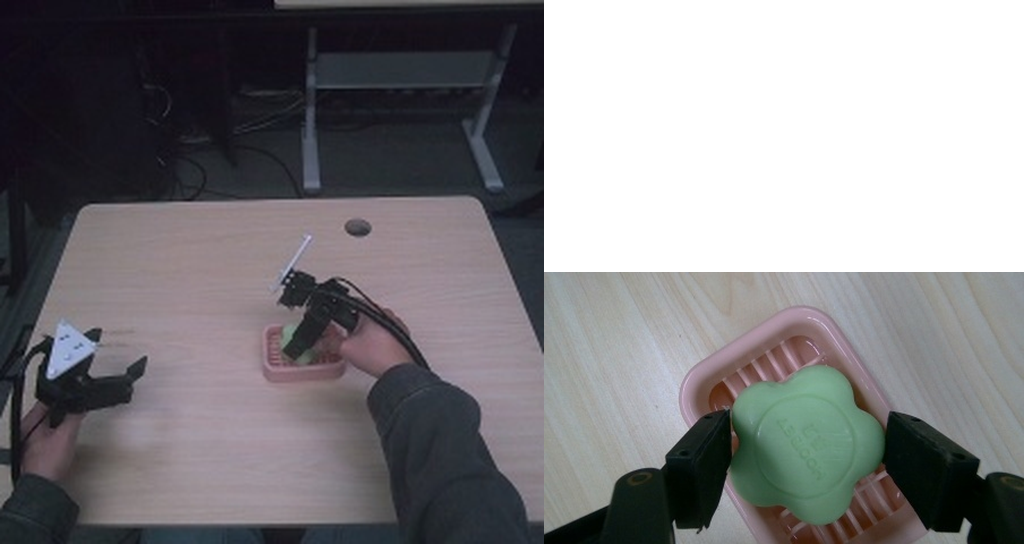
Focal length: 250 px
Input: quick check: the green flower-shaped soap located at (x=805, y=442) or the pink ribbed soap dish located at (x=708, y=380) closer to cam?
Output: green flower-shaped soap
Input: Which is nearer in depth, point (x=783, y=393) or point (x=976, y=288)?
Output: point (x=783, y=393)
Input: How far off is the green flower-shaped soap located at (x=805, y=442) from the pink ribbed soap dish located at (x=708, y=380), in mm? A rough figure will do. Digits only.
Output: 58
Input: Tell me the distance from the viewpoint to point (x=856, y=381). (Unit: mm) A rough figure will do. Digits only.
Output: 116
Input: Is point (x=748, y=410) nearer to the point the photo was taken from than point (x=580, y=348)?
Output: yes
